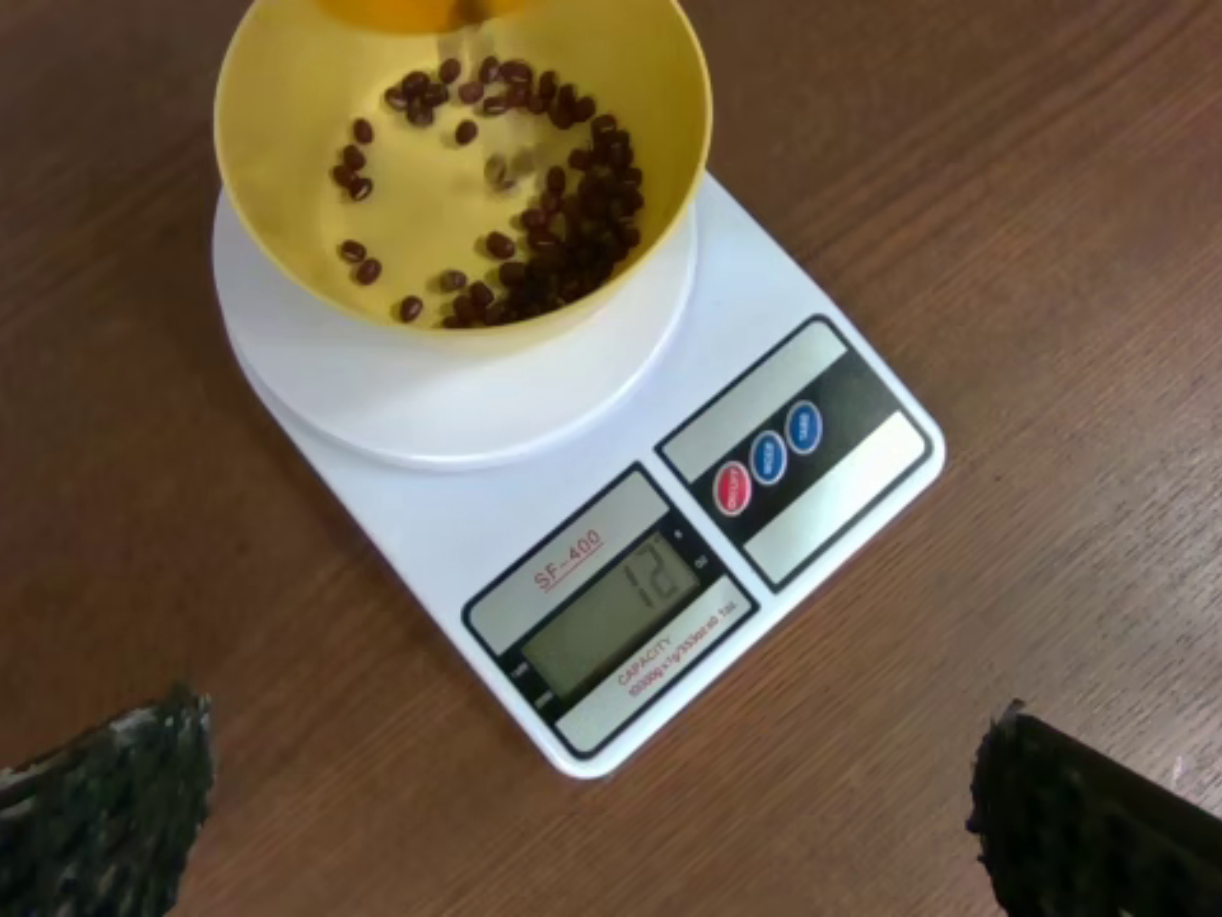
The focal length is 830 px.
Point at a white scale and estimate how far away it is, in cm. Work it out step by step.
Location: (614, 485)
Opposite edges: (365, 529), (742, 211)
Size in the image = sqrt((742 - 365)^2 + (529 - 211)^2) = 493 px
Actual size: about 15.1 cm
Depth = focal length * actual size / size in the image = 830 * 15.1 / 493 = 25.4 cm
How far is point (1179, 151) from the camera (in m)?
0.293
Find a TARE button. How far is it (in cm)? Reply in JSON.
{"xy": [767, 457], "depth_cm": 24.7}
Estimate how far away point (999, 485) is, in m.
0.266
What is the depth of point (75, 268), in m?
0.279
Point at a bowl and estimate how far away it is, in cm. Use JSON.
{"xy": [314, 64], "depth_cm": 22.1}
